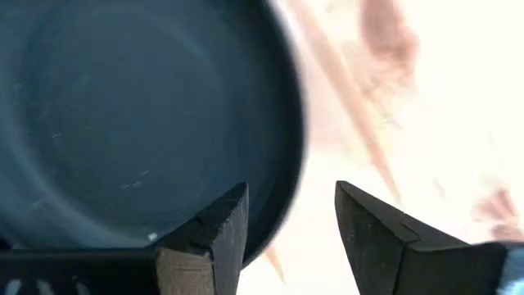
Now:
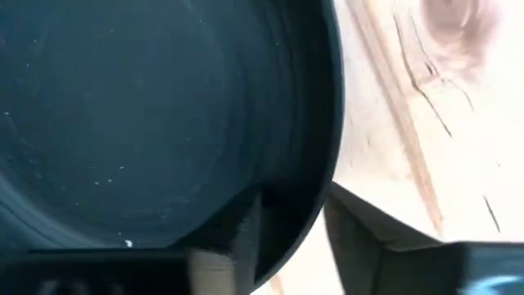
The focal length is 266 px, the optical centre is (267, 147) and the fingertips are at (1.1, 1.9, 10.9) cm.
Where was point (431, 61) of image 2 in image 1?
[374, 75]
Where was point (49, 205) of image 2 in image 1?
[88, 207]
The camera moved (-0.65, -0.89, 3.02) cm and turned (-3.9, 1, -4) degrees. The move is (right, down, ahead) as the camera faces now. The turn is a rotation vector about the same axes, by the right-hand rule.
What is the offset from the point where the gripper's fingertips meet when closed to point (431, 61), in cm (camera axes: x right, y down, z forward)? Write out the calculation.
Match in image 1: (374, 75)
Lens distortion: small
Without the rotation = (374, 75) rotated by (3.9, -1, 4) degrees = (376, 63)
Shift in x = 376 - 431 = -55 px
Pixels from centre = 376 - 267 = 109 px
Depth = (focal length · move right - pixels from centre · move ahead) / shift = (266 · (-0.65) - 109 · 3.02) / (-55) = (-172.9 - 329.18) / (-55) = -502.08 / (-55) = 9.1 cm
Right of the camera = (x - centre x) · depth / focal length = (431 - 267) · 9.1 / 266 = 5.6 cm
Down from the camera = (y - centre y) · depth / focal length = (61 - 147) · 9.1 / 266 = -2.9 cm
From the fingertips = (right, down, depth) - fingertips = (5.6, -2.9, 9.1) - (1.1, 1.9, 10.9) = (4.5, -4.8, -1.8) cm
Would the fingertips close on that exact spot? no
